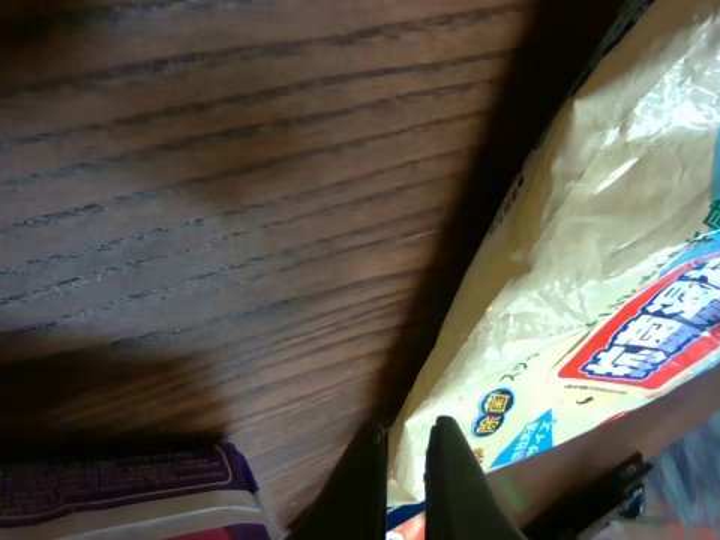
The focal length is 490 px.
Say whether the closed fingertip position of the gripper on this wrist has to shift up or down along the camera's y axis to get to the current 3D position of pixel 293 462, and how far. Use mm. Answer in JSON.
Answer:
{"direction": "down", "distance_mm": 34}

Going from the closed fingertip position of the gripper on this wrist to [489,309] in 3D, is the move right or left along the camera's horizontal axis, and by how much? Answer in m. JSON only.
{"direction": "right", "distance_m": 0.026}

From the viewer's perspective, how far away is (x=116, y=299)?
0.103 metres

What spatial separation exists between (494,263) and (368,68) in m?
0.055

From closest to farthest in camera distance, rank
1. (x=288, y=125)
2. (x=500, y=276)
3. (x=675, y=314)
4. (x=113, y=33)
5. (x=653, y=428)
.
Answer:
(x=113, y=33), (x=288, y=125), (x=500, y=276), (x=675, y=314), (x=653, y=428)

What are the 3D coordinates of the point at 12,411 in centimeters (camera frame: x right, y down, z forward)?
(-7.3, 3.0, 10.8)

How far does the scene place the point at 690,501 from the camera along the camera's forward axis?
89.4 centimetres

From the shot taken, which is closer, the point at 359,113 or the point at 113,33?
the point at 113,33

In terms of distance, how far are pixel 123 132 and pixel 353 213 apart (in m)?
0.051

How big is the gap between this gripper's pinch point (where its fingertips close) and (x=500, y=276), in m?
0.049

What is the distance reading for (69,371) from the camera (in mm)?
108

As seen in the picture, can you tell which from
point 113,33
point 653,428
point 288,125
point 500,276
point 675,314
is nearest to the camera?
point 113,33

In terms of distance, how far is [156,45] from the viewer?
0.079 meters

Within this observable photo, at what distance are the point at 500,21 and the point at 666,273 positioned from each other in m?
0.082

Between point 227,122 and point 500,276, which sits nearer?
point 227,122

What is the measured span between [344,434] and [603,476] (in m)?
0.398

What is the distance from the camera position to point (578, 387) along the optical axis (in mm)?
160

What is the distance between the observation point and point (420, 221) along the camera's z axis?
0.130 metres

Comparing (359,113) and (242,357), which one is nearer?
(359,113)

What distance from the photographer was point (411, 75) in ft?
0.337

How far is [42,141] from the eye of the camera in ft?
0.263

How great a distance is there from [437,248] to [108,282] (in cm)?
8.3

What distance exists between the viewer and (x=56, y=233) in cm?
9.0

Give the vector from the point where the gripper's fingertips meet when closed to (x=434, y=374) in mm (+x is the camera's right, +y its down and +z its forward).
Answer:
(15, -4, 45)

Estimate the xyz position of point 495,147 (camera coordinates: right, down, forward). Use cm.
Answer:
(3.6, -3.2, 12.7)

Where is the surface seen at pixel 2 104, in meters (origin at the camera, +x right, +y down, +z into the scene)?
(-0.052, -0.024, 0.075)

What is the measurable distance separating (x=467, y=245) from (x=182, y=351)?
8.3 centimetres
